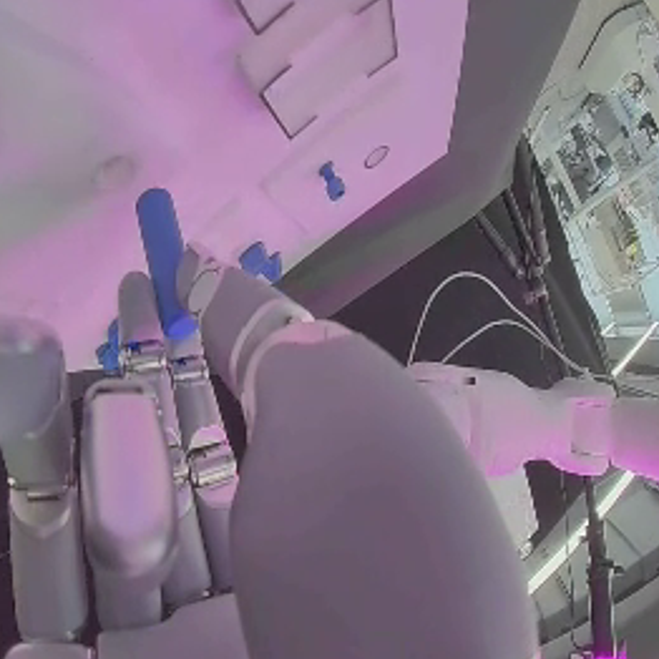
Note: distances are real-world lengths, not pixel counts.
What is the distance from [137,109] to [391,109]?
0.170m

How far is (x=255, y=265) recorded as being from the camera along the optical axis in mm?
276

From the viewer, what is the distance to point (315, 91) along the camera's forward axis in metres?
0.154

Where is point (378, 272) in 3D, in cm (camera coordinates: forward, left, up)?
(67.3, -9.7, 9.0)

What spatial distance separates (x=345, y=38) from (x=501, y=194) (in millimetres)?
774

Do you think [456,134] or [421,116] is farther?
[456,134]

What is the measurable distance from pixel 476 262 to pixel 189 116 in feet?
2.388

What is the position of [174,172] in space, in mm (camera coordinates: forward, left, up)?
(166, 81, 71)

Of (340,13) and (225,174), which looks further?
(225,174)

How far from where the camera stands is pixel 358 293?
747 millimetres

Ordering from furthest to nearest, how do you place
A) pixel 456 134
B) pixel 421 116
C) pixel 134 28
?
pixel 456 134
pixel 421 116
pixel 134 28

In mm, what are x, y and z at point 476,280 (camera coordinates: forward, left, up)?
(762, -342, 96)

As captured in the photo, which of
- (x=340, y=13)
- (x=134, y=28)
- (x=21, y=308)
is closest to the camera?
(x=134, y=28)

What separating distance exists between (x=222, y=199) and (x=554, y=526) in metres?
1.480

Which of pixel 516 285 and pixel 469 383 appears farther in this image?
pixel 516 285

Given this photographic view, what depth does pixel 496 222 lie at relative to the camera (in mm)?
750

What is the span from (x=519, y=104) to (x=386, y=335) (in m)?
0.502

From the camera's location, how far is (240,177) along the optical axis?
0.669 feet

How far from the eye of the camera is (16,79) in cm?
7.3

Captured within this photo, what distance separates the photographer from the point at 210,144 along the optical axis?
0.167 m

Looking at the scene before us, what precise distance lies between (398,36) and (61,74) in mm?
167

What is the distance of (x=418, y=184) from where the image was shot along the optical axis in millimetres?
386

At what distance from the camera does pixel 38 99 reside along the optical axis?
3.36 inches
